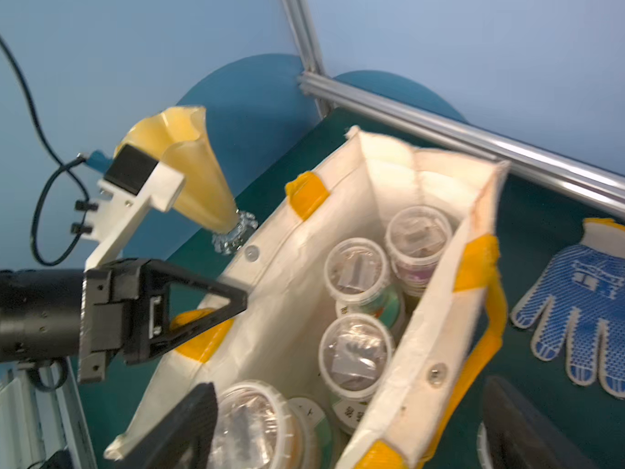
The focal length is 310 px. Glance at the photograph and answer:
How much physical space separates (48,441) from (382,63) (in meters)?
0.806

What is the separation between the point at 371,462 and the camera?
187mm

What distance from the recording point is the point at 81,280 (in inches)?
8.83

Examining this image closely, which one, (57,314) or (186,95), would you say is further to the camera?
(186,95)

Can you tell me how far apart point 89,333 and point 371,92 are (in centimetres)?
60.1

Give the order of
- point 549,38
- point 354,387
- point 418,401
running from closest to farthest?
point 418,401
point 354,387
point 549,38

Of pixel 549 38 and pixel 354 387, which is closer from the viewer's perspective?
pixel 354 387

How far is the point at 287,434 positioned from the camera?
0.207m

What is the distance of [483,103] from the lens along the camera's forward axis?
47.7 centimetres

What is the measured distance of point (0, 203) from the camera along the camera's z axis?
504mm

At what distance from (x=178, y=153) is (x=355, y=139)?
0.823ft

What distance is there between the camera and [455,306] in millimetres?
222

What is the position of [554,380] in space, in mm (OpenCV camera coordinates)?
(281, 157, 335)

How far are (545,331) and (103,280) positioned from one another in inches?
18.00

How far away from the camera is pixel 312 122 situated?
806 millimetres

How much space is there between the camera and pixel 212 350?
0.264 metres

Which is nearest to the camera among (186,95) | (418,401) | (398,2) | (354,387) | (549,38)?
(418,401)

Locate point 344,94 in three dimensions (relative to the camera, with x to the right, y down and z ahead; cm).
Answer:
(7.1, -28.3, 66.0)

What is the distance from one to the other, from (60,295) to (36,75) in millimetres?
414

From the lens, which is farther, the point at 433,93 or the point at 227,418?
the point at 433,93

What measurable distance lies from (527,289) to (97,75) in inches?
27.66

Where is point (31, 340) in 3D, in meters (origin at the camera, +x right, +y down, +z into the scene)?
(-0.180, 0.064, 0.212)

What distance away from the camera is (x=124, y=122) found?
1.804 ft
